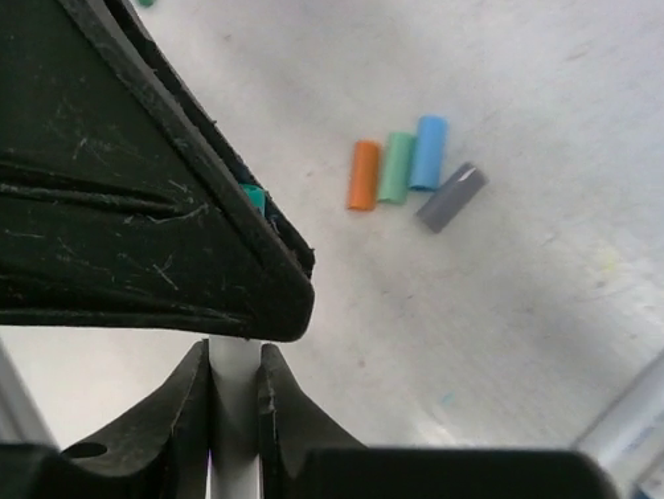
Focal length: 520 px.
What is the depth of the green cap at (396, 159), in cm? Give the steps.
Actual size ≈ 3.0 cm
Edge pixels: (391, 201), (401, 132)
Size in pixels = √((401 - 391)² + (201 - 132)²) = 70 px
Depth = focal length × actual size / size in pixels = 520 × 3.0 / 70 = 22.3 cm
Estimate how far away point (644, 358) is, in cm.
18.2
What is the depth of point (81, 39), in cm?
8.5
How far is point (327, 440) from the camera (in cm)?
8.2
